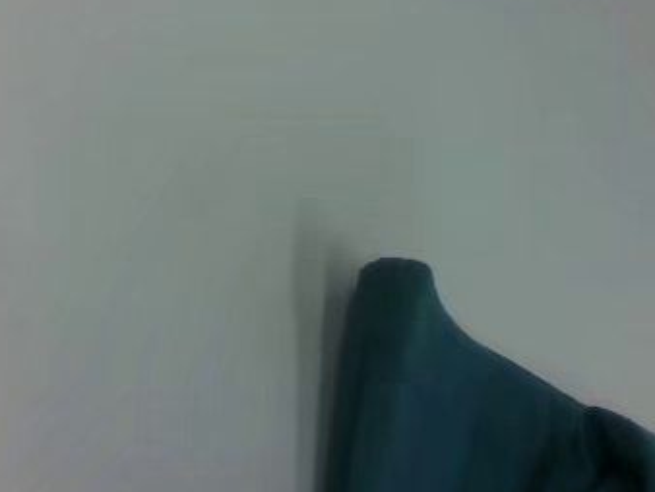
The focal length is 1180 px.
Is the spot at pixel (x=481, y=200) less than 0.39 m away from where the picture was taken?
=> yes
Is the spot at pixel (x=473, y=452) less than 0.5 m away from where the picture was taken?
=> yes
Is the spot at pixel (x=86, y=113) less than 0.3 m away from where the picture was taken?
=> yes
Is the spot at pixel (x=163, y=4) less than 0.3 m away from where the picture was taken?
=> yes
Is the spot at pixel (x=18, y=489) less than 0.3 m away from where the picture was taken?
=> yes
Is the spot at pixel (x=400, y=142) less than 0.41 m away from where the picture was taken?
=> yes
